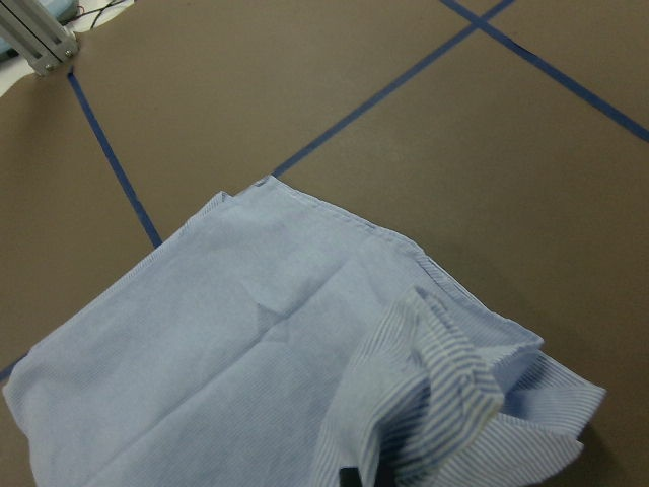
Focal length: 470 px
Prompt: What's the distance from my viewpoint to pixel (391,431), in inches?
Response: 6.5

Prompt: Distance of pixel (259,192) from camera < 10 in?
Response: Nope

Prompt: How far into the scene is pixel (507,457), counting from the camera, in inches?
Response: 7.8

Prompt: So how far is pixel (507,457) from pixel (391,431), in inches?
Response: 2.7

